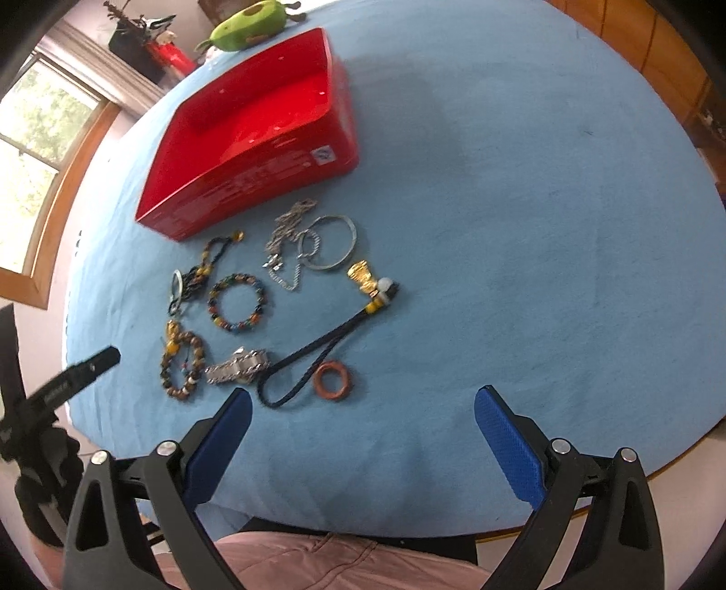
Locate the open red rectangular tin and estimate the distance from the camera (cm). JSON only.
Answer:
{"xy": [253, 123], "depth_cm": 28.3}

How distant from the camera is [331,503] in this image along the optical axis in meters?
0.180

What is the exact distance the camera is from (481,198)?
0.623 ft

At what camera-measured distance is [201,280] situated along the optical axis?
246 millimetres

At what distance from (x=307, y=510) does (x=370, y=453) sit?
8.2 cm

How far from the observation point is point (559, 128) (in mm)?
177

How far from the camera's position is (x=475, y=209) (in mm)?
190

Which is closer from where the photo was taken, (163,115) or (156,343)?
(156,343)

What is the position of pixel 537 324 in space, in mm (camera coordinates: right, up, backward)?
(119, -11, -165)

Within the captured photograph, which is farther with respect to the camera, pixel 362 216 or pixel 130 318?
pixel 130 318

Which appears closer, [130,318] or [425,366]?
[425,366]

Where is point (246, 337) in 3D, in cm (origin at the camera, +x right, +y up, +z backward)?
(-10.1, -2.5, -22.5)

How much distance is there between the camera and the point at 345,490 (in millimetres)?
179

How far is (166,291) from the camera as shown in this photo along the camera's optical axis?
27.1 cm

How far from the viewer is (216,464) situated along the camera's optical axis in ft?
0.243

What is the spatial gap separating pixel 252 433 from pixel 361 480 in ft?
0.328

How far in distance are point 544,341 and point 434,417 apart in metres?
0.093

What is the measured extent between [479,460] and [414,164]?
0.766ft
